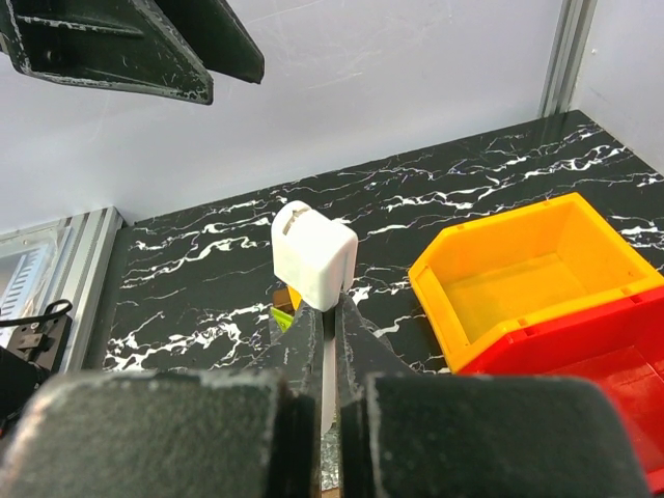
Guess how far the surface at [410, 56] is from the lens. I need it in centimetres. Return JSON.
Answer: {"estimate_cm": 55.9}
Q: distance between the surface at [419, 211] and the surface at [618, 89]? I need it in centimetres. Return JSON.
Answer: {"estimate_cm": 31.8}
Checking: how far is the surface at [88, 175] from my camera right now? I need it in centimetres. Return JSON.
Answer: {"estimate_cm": 60.4}
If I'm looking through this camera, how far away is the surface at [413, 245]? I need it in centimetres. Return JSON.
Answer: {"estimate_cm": 49.2}
